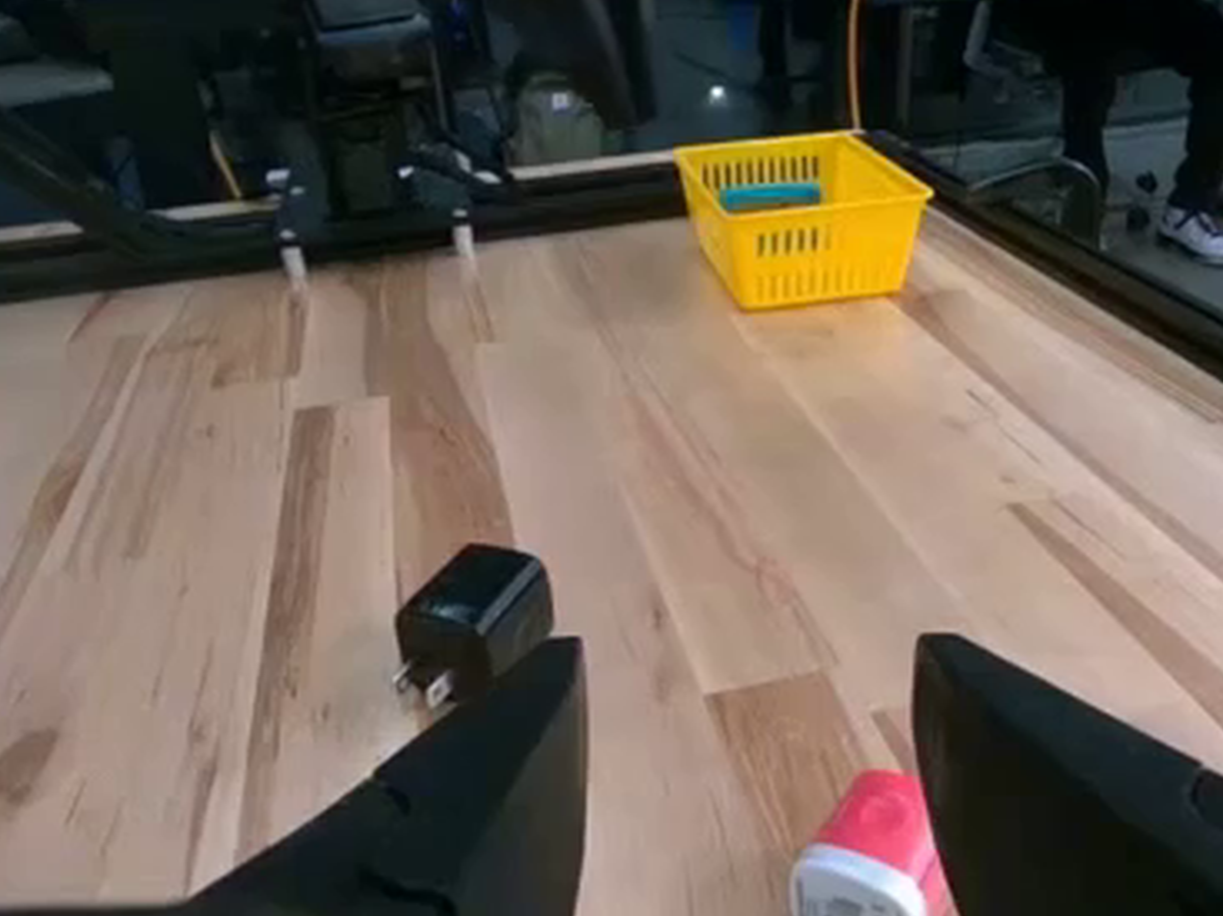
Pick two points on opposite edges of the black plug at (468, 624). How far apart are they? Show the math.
Physical span ~ 5.8 cm
Edge pixels: (397, 690), (538, 562)
Apparent span = sqrt((538 - 397)**2 + (690 - 562)**2) = 190 px
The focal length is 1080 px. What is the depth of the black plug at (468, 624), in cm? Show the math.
Distance from the camera = focal length * physical span / apparent span = 1080 * 5.8 / 190 = 33.0 cm
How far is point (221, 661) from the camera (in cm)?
35.4
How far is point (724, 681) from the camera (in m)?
0.329
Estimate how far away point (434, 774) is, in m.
0.074
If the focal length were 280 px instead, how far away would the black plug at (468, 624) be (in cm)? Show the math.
Distance from the camera = focal length * physical span / apparent span = 280 * 5.8 / 190 = 8.5 cm
